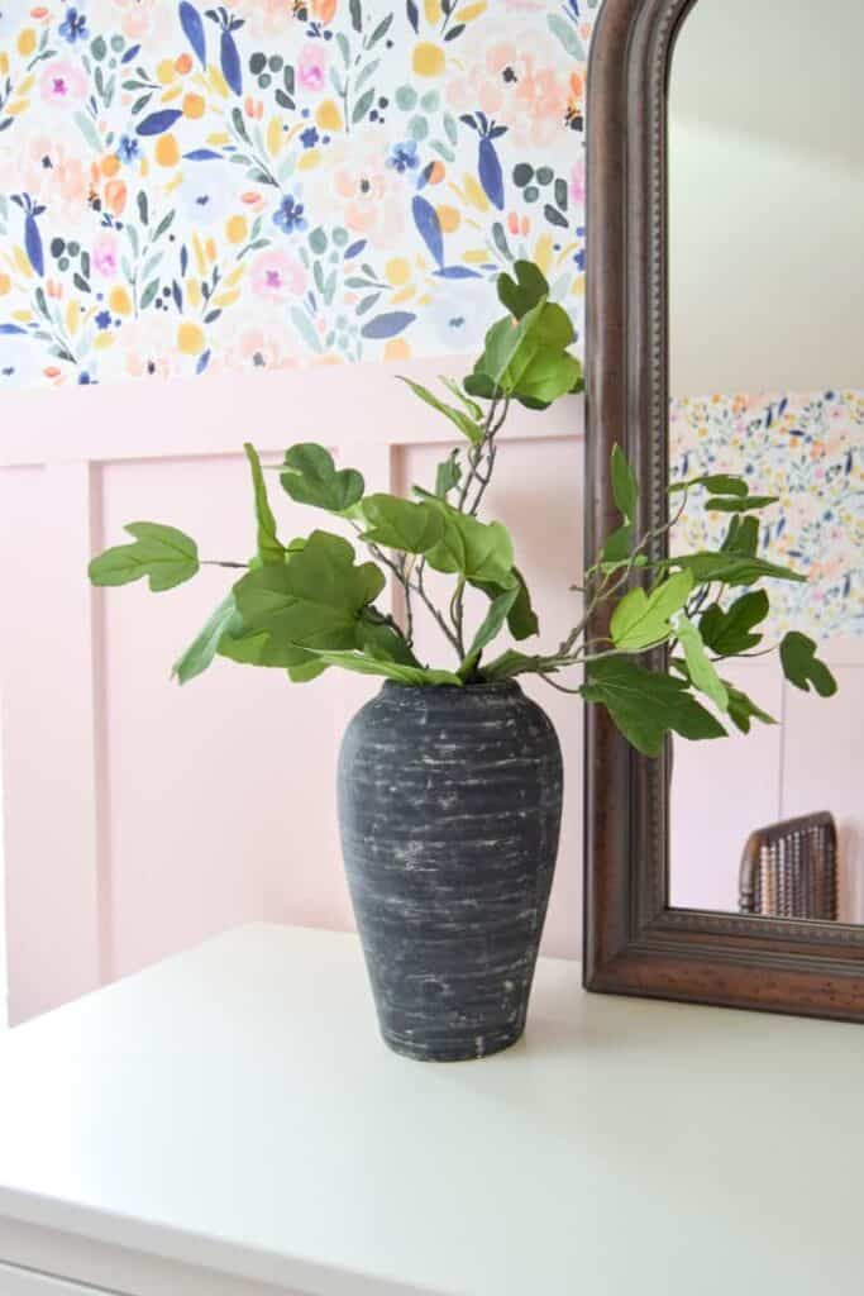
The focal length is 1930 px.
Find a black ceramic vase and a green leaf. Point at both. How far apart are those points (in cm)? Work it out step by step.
Black ceramic vase: at (450, 861), depth ≈ 143.5 cm
Green leaf: at (388, 668), depth ≈ 143.9 cm
Offset across the image ≈ 15.0 cm
Depth offset = 143.9 − 143.5 = 0.4 cm
Distance = √(offset across the image² + depth offset²) = √(15.0² + 0.4²) = 15.0 cm
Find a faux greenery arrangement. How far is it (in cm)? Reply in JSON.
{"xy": [473, 552], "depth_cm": 140.0}
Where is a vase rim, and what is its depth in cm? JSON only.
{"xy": [453, 689], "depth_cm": 146.6}
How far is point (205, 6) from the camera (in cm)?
185.6
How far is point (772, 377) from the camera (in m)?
1.570
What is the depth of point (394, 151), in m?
1.771
